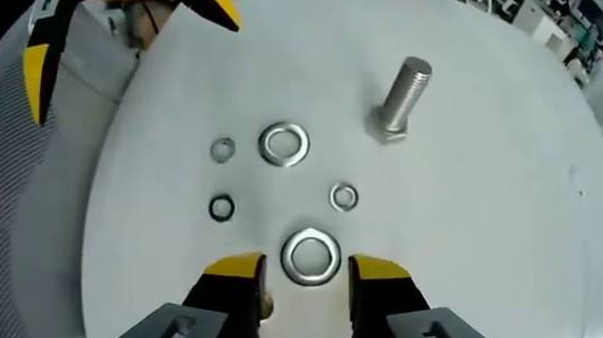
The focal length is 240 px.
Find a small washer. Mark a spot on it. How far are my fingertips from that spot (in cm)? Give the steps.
Where the fingertips would meet: pixel (303, 262), depth ≈ 12.5 cm
Small washer: pixel (343, 187), depth ≈ 14.8 cm
Forward = object depth − fingertip depth = 14.8 − 12.5 = 2.3 cm
Right of the fingertips ≈ 2.6 cm
Down from the fingertips ≈ -4.0 cm
Straight-line distance = √(forward² + right² + down²) = √(2.3² + 2.6² + (-4.0)²) = 5.3 cm
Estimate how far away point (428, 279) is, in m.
0.116
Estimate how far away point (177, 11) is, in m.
0.278
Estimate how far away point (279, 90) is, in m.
0.188
